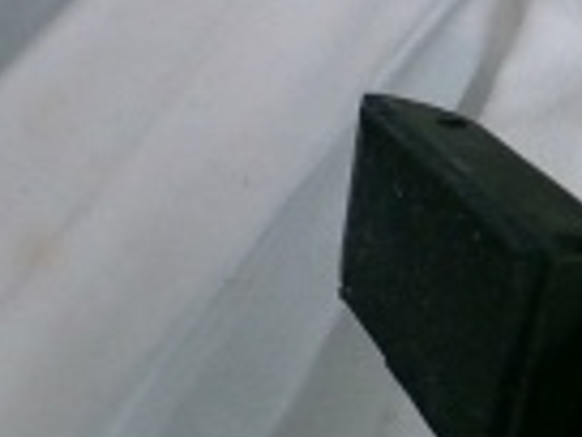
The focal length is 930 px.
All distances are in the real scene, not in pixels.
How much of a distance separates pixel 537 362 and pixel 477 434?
10 mm

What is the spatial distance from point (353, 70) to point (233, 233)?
0.045 meters

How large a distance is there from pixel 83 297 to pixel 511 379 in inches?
4.83

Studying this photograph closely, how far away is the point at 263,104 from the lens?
207mm

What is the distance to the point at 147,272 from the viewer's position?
0.643 feet

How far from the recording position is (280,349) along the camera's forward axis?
0.182m

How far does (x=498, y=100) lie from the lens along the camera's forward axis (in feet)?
0.602

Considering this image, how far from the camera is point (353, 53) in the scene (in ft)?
0.692

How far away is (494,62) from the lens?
19.4 centimetres

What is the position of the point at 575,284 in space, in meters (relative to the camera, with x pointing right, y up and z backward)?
(0.022, -0.005, -0.084)

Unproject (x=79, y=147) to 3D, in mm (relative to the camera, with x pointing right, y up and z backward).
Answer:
(-47, 16, -202)

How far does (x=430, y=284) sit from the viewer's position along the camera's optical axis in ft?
0.326

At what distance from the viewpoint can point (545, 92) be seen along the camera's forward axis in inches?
7.20

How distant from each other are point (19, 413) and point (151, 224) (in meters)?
0.048

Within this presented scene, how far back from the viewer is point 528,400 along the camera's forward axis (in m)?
0.087

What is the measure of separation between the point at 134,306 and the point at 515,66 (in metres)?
0.087

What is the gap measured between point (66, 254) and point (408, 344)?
0.360 ft

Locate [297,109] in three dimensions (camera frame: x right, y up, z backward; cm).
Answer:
(0.1, 2.4, -20.7)
